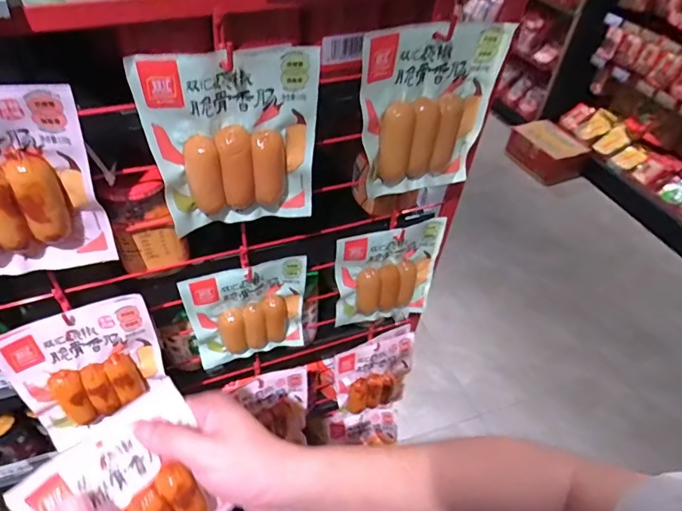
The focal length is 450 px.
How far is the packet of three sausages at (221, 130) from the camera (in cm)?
35.2
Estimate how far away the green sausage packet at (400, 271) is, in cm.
54.8
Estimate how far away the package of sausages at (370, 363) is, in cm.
68.4
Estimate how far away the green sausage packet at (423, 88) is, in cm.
39.5
